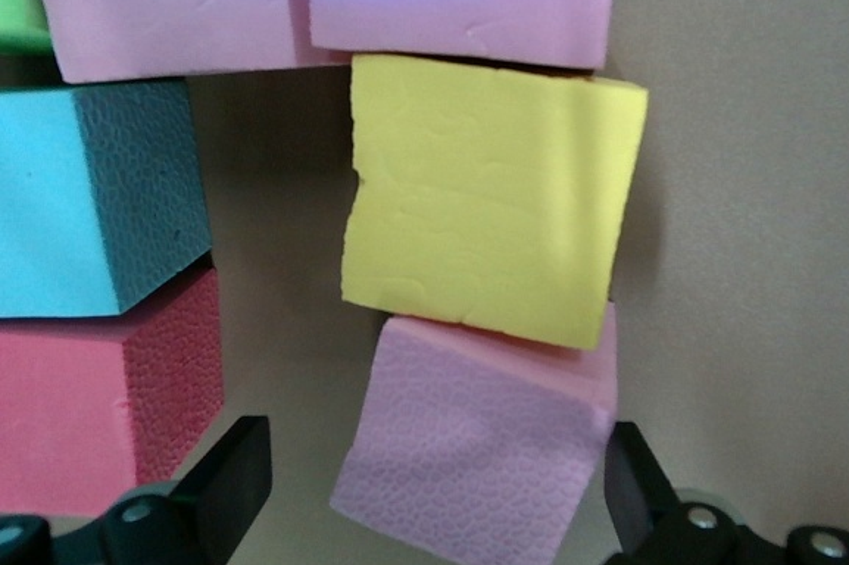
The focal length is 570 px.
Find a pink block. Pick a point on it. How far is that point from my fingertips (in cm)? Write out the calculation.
Where the fingertips would meet: at (439, 450), depth ≈ 16.4 cm
Pink block: at (475, 449), depth ≈ 13.8 cm
Ahead = object depth − fingertip depth = 13.8 − 16.4 = -2.6 cm
Right of the fingertips ≈ 1.0 cm
Down from the fingertips ≈ -1.0 cm
Total distance = √(ahead² + right² + down²) = √((-2.6)² + 1.0² + (-1.0)²) = 3.0 cm
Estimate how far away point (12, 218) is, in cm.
14.1
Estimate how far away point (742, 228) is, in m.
0.172
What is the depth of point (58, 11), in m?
0.127
